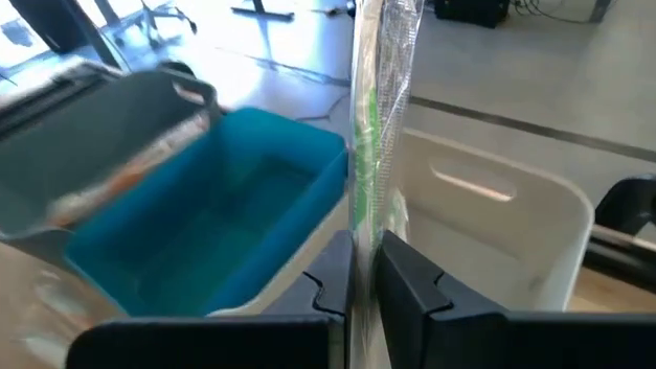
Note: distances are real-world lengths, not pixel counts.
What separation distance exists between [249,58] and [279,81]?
451 millimetres

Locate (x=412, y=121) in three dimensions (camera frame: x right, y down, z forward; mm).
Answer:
(439, -324, 1743)

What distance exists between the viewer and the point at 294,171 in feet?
1.08

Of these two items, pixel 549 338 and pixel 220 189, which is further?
pixel 220 189

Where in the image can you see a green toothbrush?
(365, 132)

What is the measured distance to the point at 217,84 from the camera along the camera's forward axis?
7.399 ft

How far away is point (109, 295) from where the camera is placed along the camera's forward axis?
20.3 cm

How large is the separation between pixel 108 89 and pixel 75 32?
9.934ft

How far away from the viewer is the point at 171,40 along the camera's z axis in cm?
285.2

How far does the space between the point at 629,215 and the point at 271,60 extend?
7.779ft

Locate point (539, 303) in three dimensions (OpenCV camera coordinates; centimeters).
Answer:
(12.7, 7.2, 20.0)

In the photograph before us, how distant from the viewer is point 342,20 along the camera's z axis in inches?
105.06

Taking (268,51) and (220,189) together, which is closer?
(220,189)

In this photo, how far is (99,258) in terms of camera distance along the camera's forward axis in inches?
9.75

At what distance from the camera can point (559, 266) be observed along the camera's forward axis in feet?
0.63

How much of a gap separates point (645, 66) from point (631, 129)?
25.23 inches

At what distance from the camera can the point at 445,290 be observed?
0.215 ft

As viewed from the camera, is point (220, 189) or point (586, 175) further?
point (586, 175)
